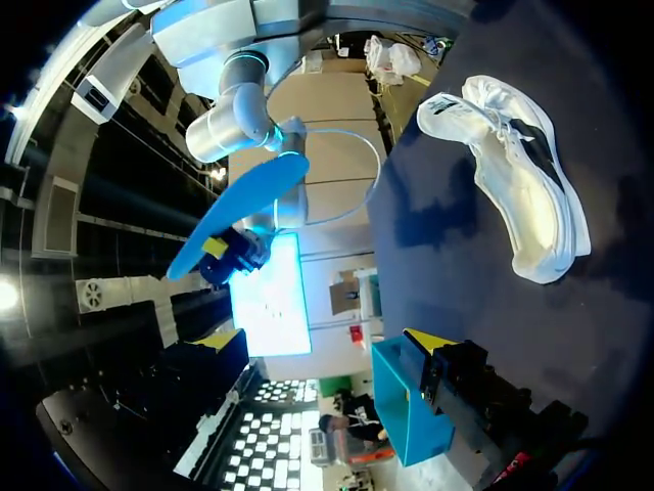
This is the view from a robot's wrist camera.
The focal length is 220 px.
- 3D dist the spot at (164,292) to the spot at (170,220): 1.8 metres
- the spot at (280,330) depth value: 1.7 metres
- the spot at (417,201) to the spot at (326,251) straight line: 1.7 metres
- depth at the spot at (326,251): 2.2 metres
